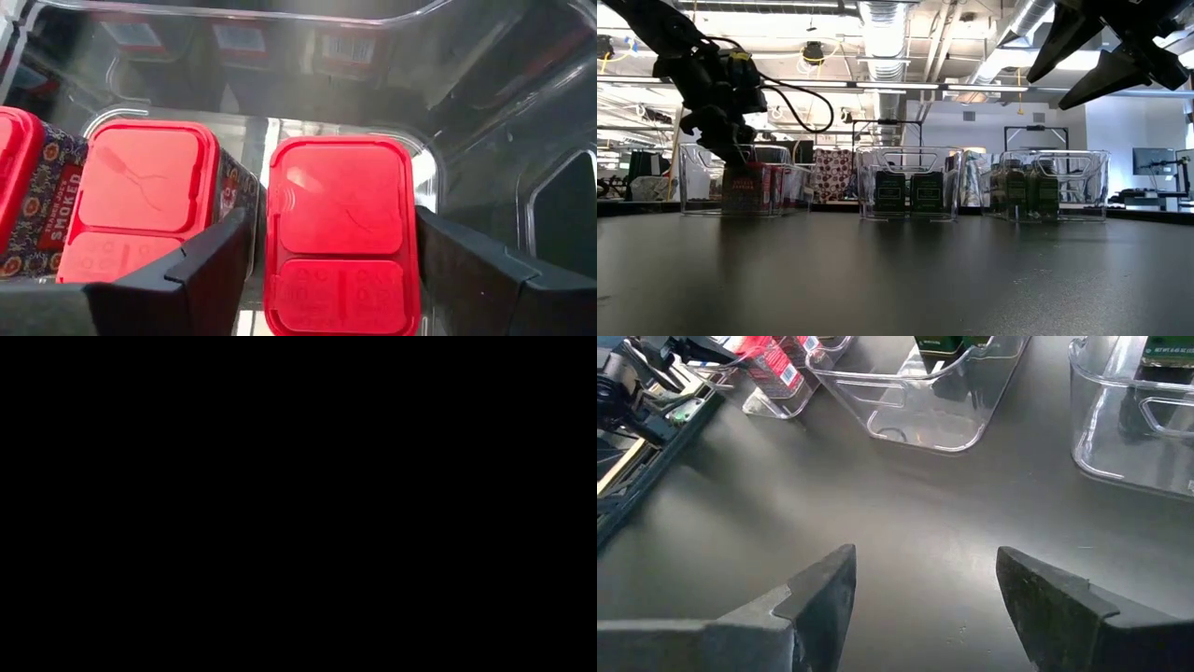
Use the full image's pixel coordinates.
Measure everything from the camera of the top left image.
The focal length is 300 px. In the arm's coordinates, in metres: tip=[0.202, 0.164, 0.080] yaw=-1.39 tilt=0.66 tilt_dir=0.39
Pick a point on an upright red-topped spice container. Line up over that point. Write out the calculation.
Upright red-topped spice container: pixel (342, 220)
Spot straight below the gripper: (329, 223)
Error right in the image ≈ 0.006 m
Error up in the image ≈ 0.000 m
Image right, in the arm's axes = (cos(yaw), sin(yaw)) = (cos(-1.39), sin(-1.39)) = (0.180, -0.984)
Image up, in the arm's axes = (-sin(yaw), cos(yaw)) = (0.984, 0.180)
Move = error right * image right + error up * image up = 0.006 * (0.180, -0.984) + 0.000 * (0.984, 0.180) = (0.001, -0.006) m
New position = tip + move = (0.202, 0.164) + (0.001, -0.006) = (0.203, 0.158) m
Length of the move = sqrt(0.001^2 + (-0.006)^2) = 0.006 m
Lined up before moving (within 0.02 m)? 0.006 < 0.02, so yes
